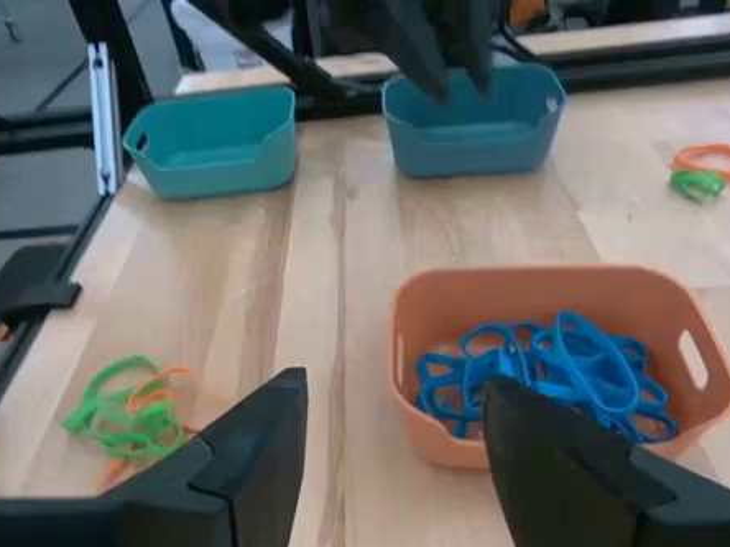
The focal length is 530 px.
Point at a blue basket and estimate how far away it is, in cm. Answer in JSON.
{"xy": [209, 142], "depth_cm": 55.4}
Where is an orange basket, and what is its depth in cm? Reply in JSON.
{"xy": [630, 298], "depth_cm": 29.7}
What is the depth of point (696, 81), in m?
0.568
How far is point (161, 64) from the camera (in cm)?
278.5
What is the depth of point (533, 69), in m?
0.490
